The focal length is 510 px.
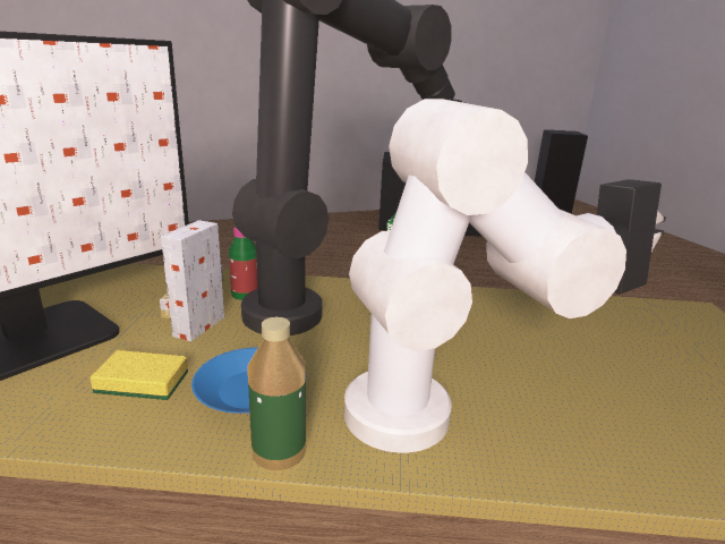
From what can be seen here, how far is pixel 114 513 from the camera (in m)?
1.24

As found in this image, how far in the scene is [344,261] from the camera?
2.83 metres

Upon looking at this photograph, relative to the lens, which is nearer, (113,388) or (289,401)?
(289,401)

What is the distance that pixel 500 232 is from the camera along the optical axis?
550mm

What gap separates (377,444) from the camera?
23.96 inches

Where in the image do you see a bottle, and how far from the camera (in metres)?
[242,265], 0.939 metres

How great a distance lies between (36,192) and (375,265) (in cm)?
53.4

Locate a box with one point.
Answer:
[193, 279]

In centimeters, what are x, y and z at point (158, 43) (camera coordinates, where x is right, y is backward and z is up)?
(-33.1, -82.0, 37.0)

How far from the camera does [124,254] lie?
87.6 centimetres

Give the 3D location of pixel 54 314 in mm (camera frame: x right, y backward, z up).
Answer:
(-525, -864, -73)

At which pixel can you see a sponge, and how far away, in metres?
(139, 375), 0.685 metres

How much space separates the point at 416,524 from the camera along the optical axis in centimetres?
125.3

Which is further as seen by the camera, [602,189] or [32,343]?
[32,343]

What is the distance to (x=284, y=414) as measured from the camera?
54.9cm

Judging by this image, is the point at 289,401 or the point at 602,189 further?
the point at 602,189

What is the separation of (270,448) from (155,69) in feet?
2.08

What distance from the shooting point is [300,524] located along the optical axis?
4.063 feet

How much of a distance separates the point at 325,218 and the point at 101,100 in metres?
0.39

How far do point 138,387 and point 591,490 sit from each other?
1.889 feet
